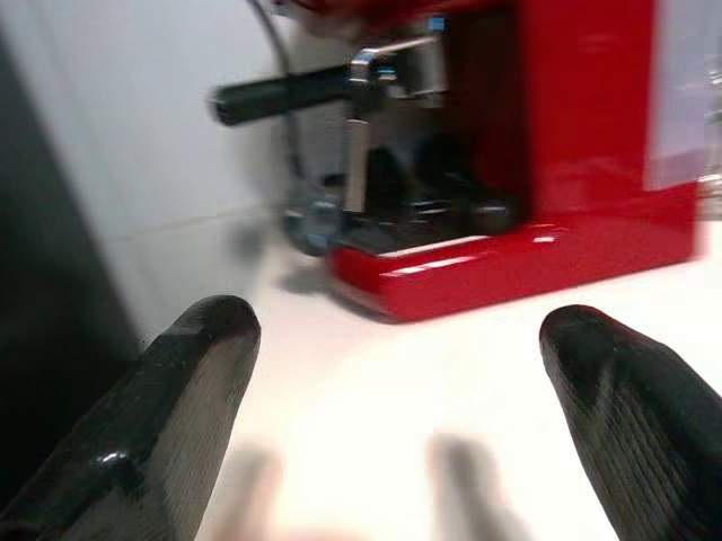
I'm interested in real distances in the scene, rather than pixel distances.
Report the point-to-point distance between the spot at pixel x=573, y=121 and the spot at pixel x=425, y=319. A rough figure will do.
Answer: 0.14 meters.
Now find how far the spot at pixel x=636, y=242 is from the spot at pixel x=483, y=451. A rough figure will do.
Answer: 0.18 meters.
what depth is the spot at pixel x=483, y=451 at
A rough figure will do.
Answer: 0.18 meters.
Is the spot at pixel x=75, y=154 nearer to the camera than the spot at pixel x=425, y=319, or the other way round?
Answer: The spot at pixel x=425, y=319.
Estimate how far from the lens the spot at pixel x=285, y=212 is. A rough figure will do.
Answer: 0.31 meters.
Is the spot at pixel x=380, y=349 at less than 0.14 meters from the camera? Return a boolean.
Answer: False
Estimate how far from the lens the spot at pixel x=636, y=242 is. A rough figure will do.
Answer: 0.28 meters.
